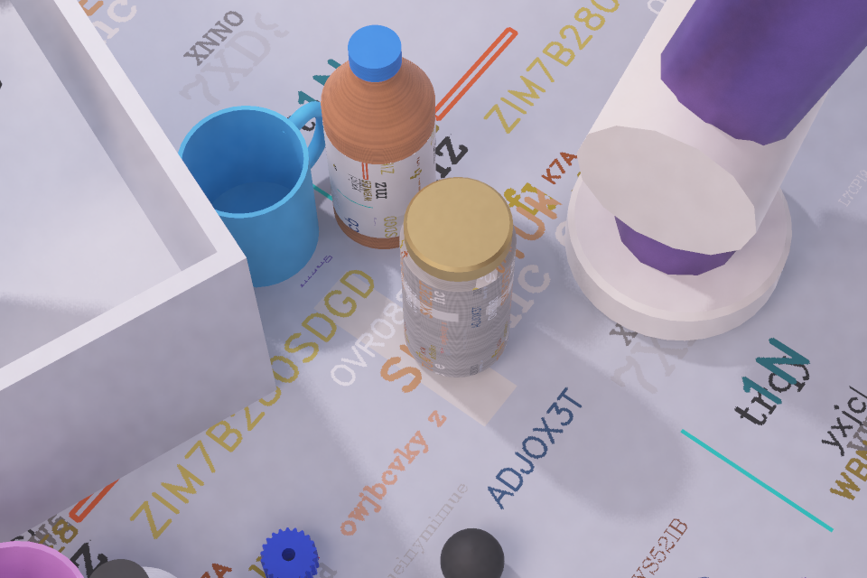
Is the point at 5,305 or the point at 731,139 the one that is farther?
the point at 5,305

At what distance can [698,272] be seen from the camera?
96.5 centimetres

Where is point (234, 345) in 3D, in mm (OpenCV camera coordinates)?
(-113, 32, 894)

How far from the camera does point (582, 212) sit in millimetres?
990

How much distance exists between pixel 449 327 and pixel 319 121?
178 mm

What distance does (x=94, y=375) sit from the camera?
83.0 centimetres

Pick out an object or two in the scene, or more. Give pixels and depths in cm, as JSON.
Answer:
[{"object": "bottle", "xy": [377, 136], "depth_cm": 90.8}, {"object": "mug", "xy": [257, 177], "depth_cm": 103.3}]

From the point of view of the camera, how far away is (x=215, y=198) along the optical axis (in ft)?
3.380

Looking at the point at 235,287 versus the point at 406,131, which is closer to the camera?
the point at 235,287

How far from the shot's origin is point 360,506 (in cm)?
93.8

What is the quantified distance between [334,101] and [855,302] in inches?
14.00

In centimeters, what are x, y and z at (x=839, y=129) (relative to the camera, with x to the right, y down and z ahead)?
(27.2, -10.7, 105.9)

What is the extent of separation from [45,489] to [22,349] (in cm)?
11.7

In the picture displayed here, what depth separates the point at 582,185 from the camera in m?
0.999

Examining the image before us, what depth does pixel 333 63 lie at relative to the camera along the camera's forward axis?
3.563 ft

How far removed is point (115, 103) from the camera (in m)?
0.888

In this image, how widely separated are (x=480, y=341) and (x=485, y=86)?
22.3cm

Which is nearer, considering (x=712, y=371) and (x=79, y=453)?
(x=79, y=453)
